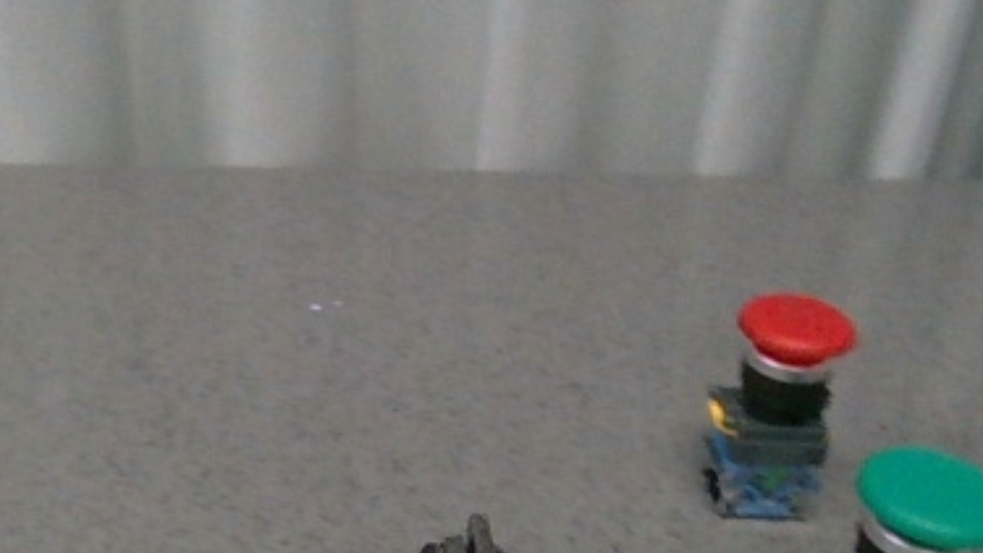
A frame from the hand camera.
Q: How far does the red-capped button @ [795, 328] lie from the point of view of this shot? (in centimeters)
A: 34.7 centimeters.
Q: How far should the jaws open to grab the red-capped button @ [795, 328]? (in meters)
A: 0.038 meters.
